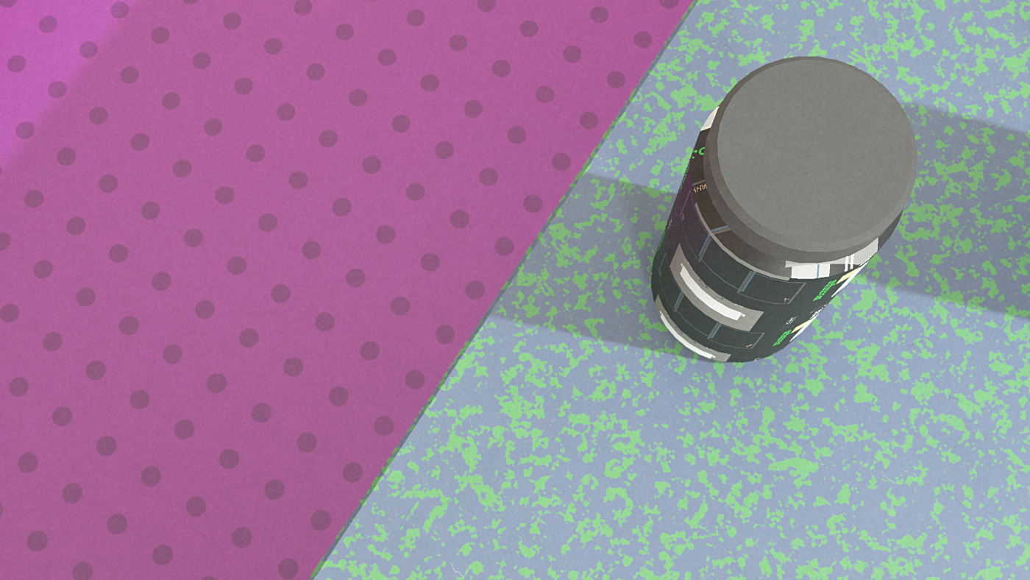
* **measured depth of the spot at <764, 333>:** 17 inches
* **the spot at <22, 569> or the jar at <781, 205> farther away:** the spot at <22, 569>
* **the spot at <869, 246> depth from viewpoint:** 14 inches
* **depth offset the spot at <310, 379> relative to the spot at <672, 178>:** 23 inches
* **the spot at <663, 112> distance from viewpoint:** 20 inches
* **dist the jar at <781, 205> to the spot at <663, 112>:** 7 inches
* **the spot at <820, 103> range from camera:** 14 inches
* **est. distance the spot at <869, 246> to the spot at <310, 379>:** 31 inches
